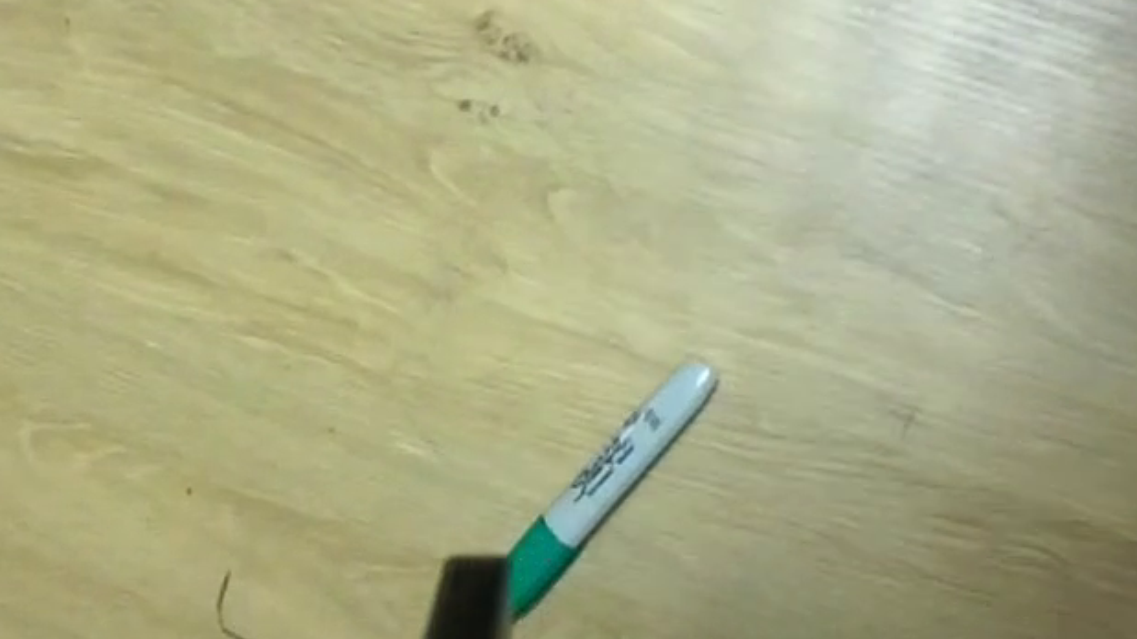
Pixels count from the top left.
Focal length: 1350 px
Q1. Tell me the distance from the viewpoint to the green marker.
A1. 511 mm

